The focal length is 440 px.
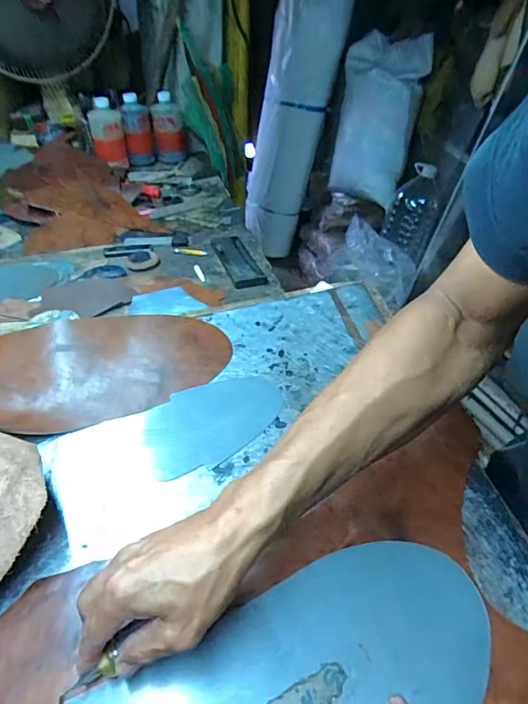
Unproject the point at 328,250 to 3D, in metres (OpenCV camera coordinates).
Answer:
(0.307, -0.489, 2.123)

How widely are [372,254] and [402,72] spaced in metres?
0.733

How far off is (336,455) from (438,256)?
66.49 inches

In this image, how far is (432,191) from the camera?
175.3 centimetres

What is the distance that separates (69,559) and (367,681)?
255 mm

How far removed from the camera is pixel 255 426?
0.478m

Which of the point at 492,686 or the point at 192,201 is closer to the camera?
the point at 492,686

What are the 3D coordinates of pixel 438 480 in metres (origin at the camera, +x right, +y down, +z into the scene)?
(0.169, 0.124, 0.428)

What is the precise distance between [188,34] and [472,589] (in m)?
1.204

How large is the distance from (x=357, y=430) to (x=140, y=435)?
0.250 m

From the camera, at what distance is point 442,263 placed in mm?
1815

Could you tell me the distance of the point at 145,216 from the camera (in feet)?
2.970

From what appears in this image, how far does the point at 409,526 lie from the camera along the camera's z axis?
39.5 centimetres

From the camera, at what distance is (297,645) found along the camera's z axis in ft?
1.091

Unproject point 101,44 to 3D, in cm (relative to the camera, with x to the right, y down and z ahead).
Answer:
(-51.6, -98.1, 140.7)

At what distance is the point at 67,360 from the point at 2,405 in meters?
0.084

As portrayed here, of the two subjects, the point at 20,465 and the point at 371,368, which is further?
the point at 20,465

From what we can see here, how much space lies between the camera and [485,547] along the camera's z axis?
38.3 centimetres

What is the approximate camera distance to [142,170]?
3.504ft

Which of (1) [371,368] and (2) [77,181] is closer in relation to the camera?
(1) [371,368]

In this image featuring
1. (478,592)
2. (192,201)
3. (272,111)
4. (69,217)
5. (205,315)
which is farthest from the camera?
(272,111)

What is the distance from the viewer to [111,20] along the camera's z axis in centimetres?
129.2

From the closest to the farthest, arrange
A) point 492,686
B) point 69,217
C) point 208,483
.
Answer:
1. point 492,686
2. point 208,483
3. point 69,217
